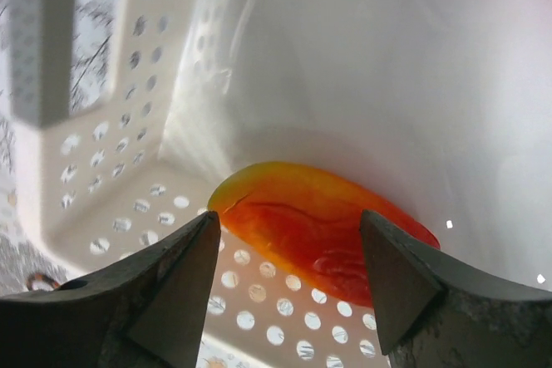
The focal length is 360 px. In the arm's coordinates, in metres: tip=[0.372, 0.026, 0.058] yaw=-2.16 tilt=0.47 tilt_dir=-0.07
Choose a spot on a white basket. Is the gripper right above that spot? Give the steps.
White basket: at (278, 44)
Where the gripper would land: (297, 199)
Offset right in the image ≈ -0.017 m
Offset up in the image ≈ 0.062 m
Image right, in the arm's axes = (cos(yaw), sin(yaw)) = (cos(-2.16), sin(-2.16)) = (-0.556, -0.831)
Image up, in the arm's axes = (-sin(yaw), cos(yaw)) = (0.831, -0.556)
Move = offset right × image right + offset up × image up = -0.017 × (-0.556, -0.831) + 0.062 × (0.831, -0.556) = (0.061, -0.020) m
New position = tip + move = (0.372, 0.026) + (0.061, -0.020) = (0.433, 0.006) m
Length of the move = √(0.061² + (-0.020)²) = 0.064 m
Lined up (within 0.02 m)? 0.064 ≥ 0.02, so no
